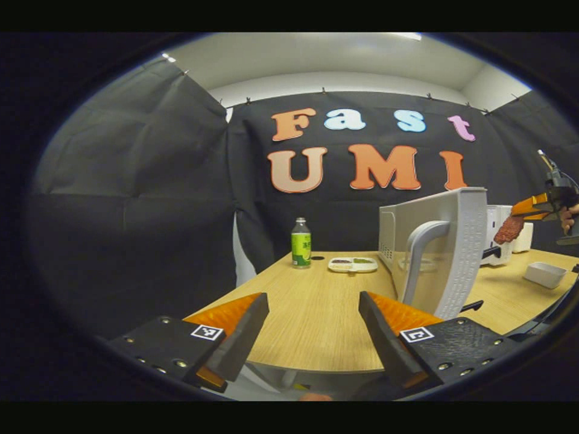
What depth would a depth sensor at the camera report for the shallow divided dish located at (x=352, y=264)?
Roughly 23.4in from the viewpoint.
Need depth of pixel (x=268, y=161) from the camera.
Somewhere near 42.3in.
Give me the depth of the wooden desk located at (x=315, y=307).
About 13.1in from the camera.
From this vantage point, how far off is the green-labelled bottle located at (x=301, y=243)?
It's 24.3in away.
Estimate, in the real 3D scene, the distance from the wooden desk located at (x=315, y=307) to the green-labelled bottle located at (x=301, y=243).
roughly 11.9in
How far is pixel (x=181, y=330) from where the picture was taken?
The depth is 2.8in.
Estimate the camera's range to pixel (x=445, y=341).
The camera is 1.8in from pixel (x=445, y=341).
